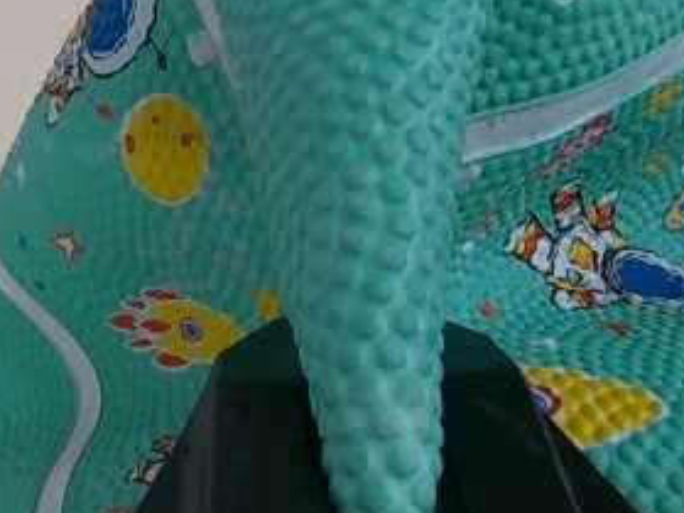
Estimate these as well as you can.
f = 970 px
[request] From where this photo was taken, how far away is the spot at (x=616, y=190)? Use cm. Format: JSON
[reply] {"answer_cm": 13.4}
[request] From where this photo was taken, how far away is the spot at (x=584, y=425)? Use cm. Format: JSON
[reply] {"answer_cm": 10.2}
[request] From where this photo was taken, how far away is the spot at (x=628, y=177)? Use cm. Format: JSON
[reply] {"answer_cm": 13.4}
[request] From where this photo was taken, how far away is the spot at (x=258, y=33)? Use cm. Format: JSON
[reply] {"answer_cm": 8.1}
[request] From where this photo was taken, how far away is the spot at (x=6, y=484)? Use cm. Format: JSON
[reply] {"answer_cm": 11.9}
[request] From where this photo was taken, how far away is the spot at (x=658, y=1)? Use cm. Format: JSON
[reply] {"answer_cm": 11.2}
